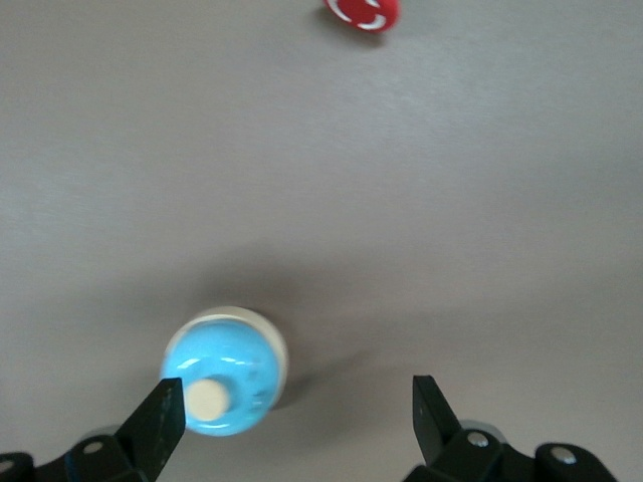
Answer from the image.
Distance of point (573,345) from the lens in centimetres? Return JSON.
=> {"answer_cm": 21.2}
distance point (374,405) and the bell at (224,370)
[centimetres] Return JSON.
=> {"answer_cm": 10.0}
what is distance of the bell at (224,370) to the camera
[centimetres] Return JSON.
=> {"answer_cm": 15.9}
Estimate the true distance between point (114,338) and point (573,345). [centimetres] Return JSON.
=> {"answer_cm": 25.6}
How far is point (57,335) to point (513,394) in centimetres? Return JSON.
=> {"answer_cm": 26.0}
